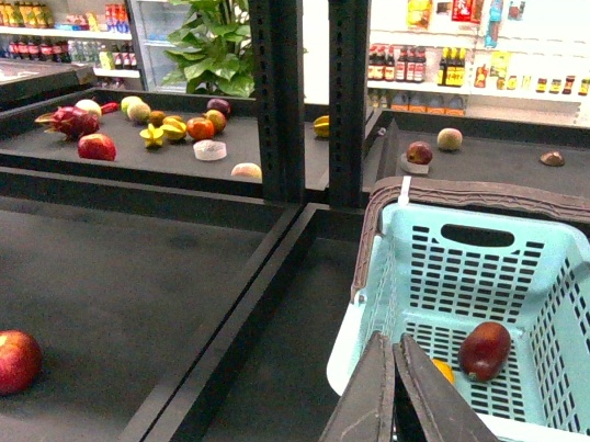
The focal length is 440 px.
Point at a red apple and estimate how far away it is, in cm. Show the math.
Location: (18, 359)
Edge pixels: (21, 330), (21, 391)
Apparent span = 391 - 330 = 61 px
Real span ≈ 7.9 cm
Distance from the camera = focal length × real span / apparent span = 440 × 7.9 / 61 = 57.0 cm
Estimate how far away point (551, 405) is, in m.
0.543
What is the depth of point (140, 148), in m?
1.417
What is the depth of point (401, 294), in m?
0.700
